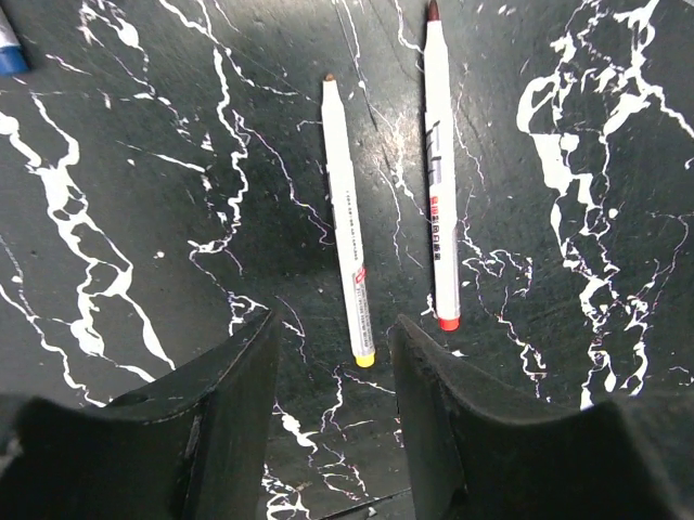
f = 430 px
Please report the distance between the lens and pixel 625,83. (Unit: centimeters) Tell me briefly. Around 16.2 cm.
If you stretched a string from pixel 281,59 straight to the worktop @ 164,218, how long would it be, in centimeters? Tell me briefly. Roughly 7.6 cm.
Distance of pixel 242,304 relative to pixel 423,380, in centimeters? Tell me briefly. The distance is about 12.0 cm.
